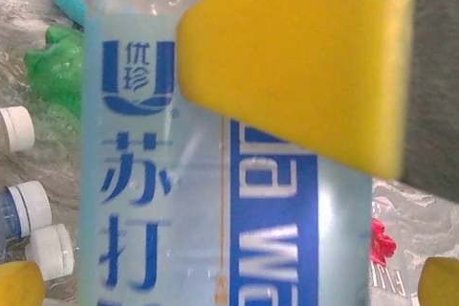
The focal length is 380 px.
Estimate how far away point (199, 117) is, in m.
0.069
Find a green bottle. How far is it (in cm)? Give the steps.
Location: (54, 65)
Edges: (51, 102), (55, 25)
Size in the image = √((55 - 51)² + (102 - 25)²) = 77 px
True size ≈ 6.1 cm
Distance from the camera = focal length × true size / size in the image = 380 × 6.1 / 77 = 30.1 cm
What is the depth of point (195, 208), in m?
0.068
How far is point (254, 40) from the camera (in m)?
0.055
